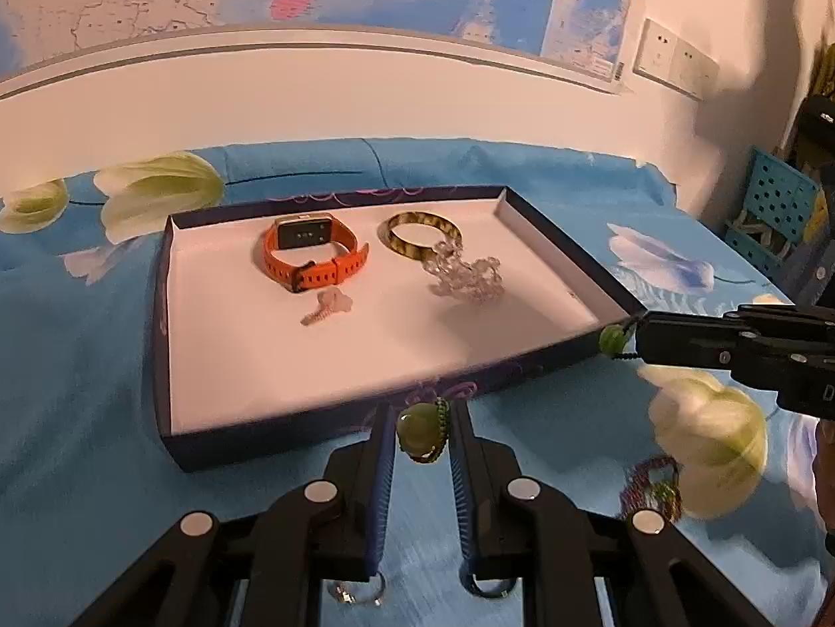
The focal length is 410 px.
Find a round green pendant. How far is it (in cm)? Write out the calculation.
Location: (420, 436)
Edge pixels: (414, 405), (424, 458)
Apparent size = √((424 − 414)² + (458 − 405)²) = 54 px
Physical size ≈ 1.7 cm
Distance from the camera = focal length × physical size ÷ apparent size = 410 × 1.7 ÷ 54 = 12.9 cm
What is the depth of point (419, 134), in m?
0.401
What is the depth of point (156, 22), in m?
0.220
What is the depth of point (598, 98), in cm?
45.9
